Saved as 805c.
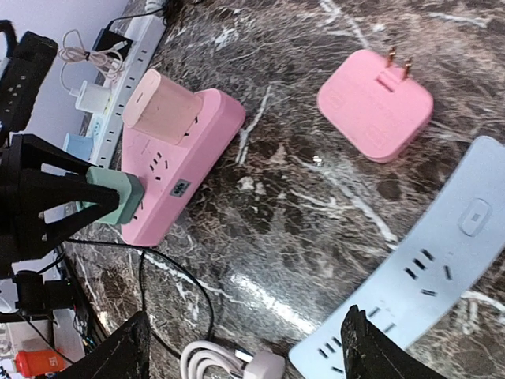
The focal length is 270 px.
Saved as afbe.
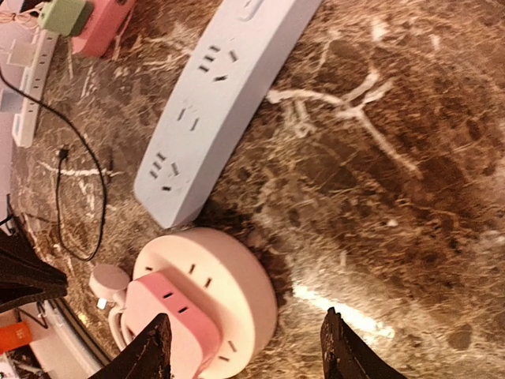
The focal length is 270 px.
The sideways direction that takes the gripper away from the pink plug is right.
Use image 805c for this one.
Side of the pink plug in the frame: right.
